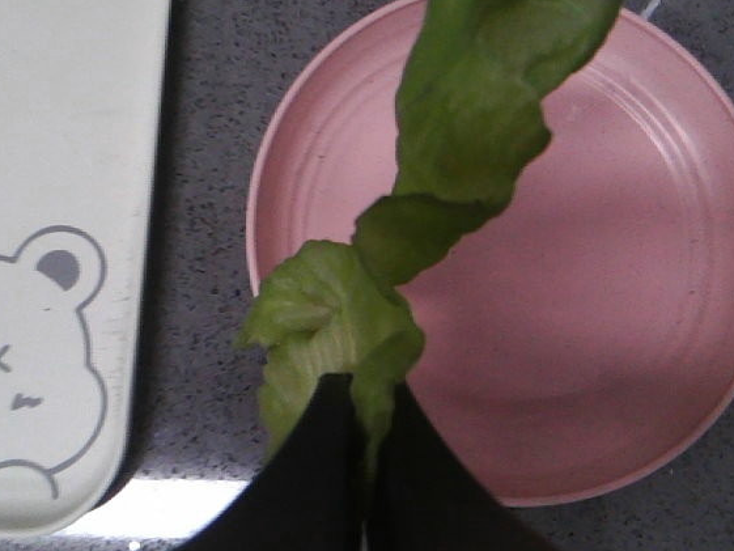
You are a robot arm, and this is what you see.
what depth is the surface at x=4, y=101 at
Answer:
26.0 cm
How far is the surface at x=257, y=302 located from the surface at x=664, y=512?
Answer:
20.3 cm
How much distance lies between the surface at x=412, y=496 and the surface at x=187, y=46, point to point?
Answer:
24.5 cm
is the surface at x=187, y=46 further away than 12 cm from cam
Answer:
Yes
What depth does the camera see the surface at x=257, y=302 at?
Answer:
13.0 cm
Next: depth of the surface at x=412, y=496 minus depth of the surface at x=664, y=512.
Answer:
-17.6 cm
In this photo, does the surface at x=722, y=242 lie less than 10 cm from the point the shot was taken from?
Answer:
No
